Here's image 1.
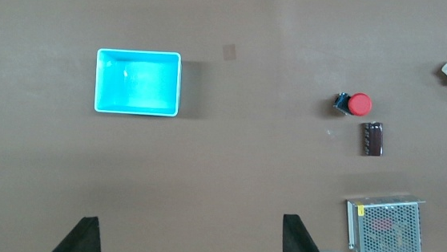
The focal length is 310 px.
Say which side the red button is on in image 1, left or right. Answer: right
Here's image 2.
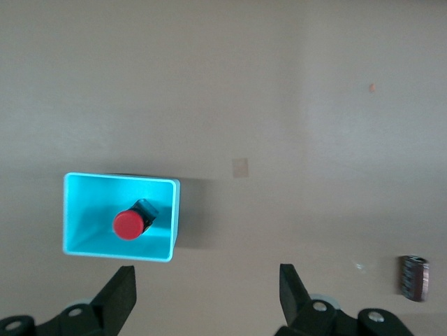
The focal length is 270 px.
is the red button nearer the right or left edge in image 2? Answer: left
